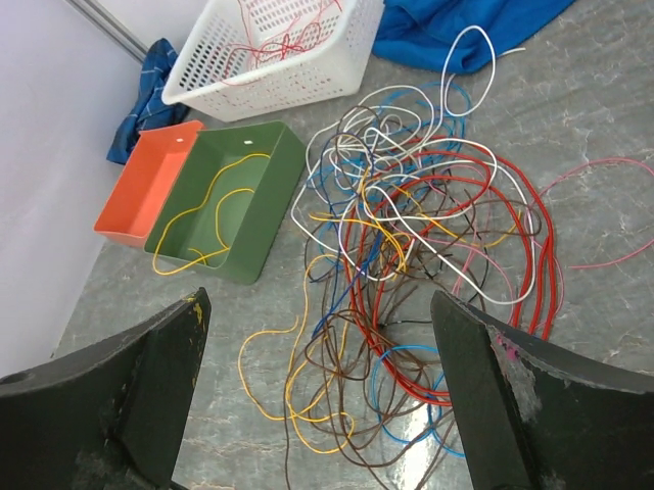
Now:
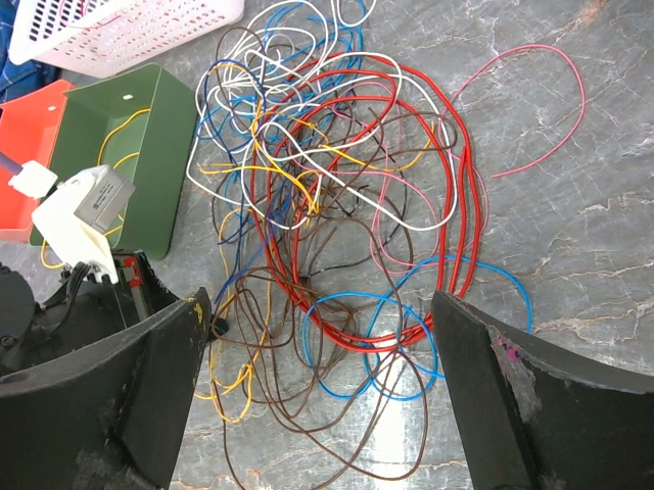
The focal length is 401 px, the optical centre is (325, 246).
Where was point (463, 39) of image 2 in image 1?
[557, 143]
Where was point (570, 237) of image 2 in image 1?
[641, 336]
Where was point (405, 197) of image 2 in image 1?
[485, 271]
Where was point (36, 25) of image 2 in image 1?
[186, 74]
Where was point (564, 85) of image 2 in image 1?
[649, 198]
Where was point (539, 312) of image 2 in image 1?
hidden
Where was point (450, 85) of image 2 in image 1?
[540, 180]
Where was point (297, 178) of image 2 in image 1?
[393, 237]
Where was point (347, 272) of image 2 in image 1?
[421, 327]
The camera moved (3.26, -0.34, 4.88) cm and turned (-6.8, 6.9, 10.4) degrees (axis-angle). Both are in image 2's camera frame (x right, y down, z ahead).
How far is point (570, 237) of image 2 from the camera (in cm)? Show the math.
In image 1: (641, 336)
Lens distortion: small
With the camera's turn undone = (641, 336) rotated by (6.8, -6.9, -10.4) degrees = (572, 233)
Disparity in y = 233 - 237 = -4 px, too small to triangulate
Depth by eye ≈ 24.7 cm
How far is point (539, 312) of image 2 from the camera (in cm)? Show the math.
In image 1: hidden, so can't triangulate
Depth by eye ≈ 24.6 cm
